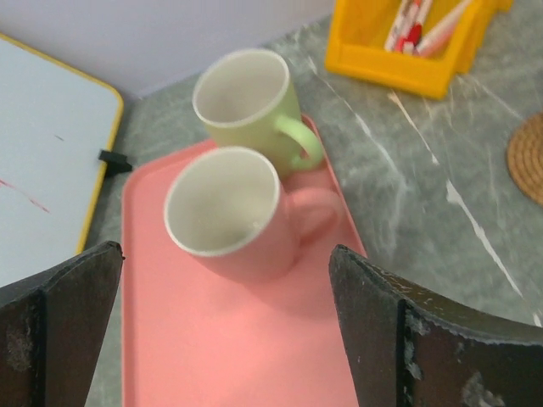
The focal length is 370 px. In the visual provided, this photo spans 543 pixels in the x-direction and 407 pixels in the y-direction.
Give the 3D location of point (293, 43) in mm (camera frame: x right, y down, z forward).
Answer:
(27, -198, 457)

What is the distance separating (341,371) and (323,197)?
12.9 centimetres

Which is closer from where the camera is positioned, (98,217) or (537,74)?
(537,74)

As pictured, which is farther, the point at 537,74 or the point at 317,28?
the point at 317,28

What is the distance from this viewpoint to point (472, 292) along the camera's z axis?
272 millimetres

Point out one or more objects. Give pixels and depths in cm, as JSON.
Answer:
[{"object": "pale green cup", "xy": [249, 102], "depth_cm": 34.0}, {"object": "pale pink cup", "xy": [236, 216], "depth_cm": 29.9}, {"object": "pink tray", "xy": [219, 356], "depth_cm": 29.4}]

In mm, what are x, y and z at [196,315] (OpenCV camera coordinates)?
(-67, 98, 316)

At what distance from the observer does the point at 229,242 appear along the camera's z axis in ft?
0.99

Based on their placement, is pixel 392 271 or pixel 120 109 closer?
pixel 392 271

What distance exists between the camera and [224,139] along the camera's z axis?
29.1cm

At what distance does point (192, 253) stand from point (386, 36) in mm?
332

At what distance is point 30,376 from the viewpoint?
8.0 centimetres

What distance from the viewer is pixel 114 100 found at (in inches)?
17.89

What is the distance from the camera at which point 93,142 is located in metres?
0.41

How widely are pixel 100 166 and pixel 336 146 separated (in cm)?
26.4

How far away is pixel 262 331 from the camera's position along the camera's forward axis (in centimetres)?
29.5

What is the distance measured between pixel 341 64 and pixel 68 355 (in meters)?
0.35

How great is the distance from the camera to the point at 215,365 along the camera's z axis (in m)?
0.29
